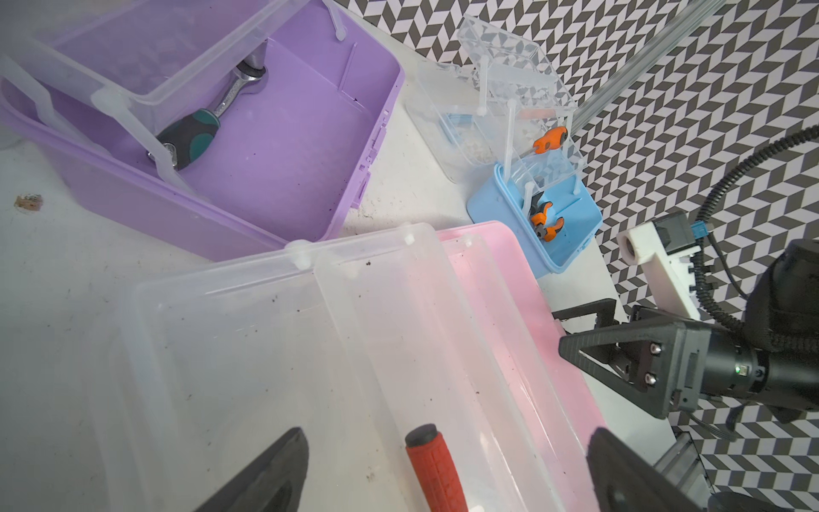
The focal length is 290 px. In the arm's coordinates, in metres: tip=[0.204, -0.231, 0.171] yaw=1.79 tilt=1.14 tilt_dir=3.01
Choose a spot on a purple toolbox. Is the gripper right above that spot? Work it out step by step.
Purple toolbox: at (280, 175)
Going straight down, the gripper lands at: (294, 444)
Gap right in the picture ≈ -0.063 m
Gap up in the picture ≈ 0.209 m
Picture right, in the arm's axes = (cos(yaw), sin(yaw)) = (cos(1.79), sin(1.79)) = (-0.217, 0.976)
Picture up, in the arm's axes = (-sin(yaw), cos(yaw)) = (-0.976, -0.217)
Move = gap right × picture right + gap up × picture up = -0.063 × (-0.217, 0.976) + 0.209 × (-0.976, -0.217) = (-0.190, -0.107) m
Target = tip + move = (0.204, -0.231) + (-0.190, -0.107) = (0.014, -0.338) m
Distance to move = √((-0.190)² + (-0.107)²) = 0.218 m
Lined up (within 0.02 m)? 0.218 ≥ 0.02, so no
